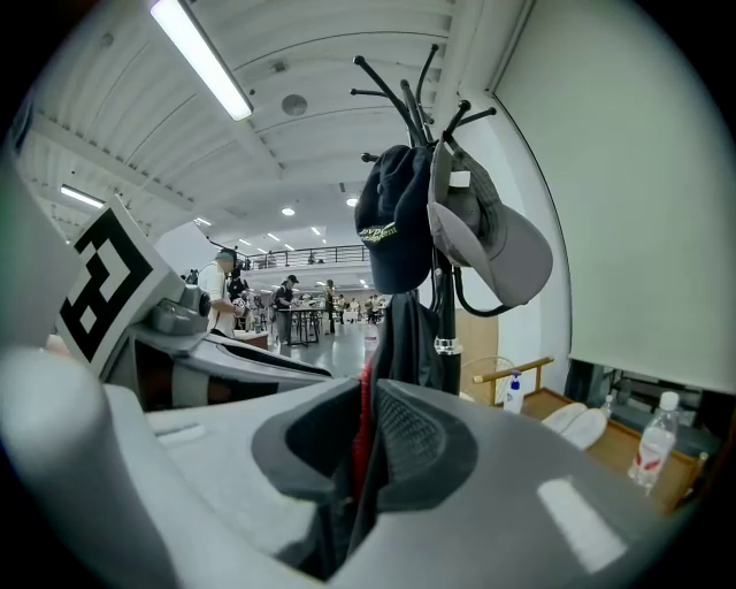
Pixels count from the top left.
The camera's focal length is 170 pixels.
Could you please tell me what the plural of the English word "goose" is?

Geese

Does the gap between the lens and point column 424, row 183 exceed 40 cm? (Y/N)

N

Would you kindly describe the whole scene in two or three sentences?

A gripper fills the lower part of a fisheye view, and just beyond it a dark cap and a grey cap hang on a black coat stand. To the right, a wooden tray-like surface holds a pair of white items, and bottles stand nearby. In the background, several people stand around tables in a large, bright hall with a railed upper level.

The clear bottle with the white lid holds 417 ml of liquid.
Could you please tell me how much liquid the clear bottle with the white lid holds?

417 ml

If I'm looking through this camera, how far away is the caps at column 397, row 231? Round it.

25 cm

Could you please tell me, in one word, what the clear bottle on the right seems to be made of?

Plastic

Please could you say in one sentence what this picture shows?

It shows a wide-angle view over a gripper towards a coat stand with hats on it, inside a spacious indoor hall with people in the background.

